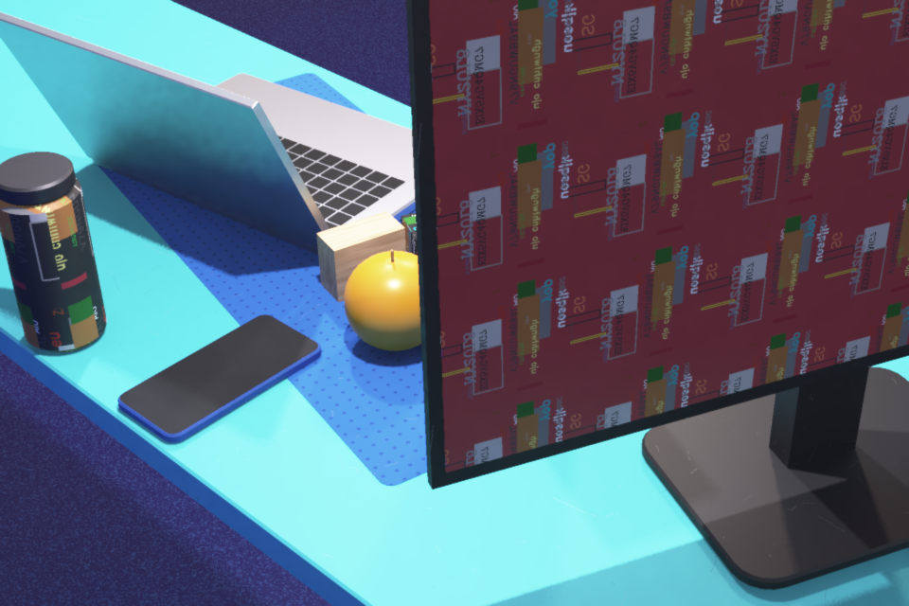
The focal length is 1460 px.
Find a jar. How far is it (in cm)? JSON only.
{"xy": [50, 252], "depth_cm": 110.6}
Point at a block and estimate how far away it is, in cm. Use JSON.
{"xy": [355, 248], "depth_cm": 119.3}
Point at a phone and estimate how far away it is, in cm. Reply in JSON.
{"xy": [218, 378], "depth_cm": 111.8}
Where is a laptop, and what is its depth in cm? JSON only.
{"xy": [222, 137], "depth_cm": 118.1}
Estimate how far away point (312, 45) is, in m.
3.592
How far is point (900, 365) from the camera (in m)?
1.127
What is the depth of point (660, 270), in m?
0.859
